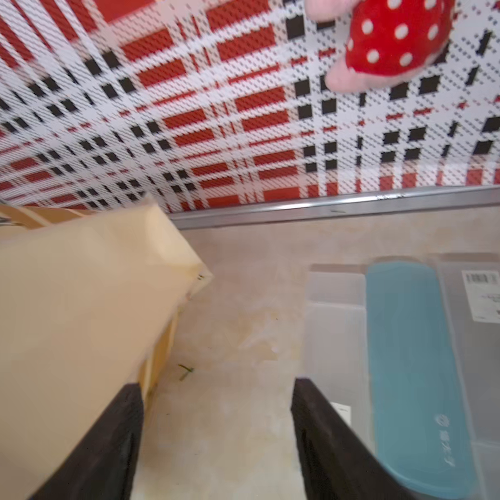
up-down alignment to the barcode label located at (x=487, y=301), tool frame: 93 mm down
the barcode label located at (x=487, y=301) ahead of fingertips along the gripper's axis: 181 mm
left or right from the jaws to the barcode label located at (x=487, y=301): right
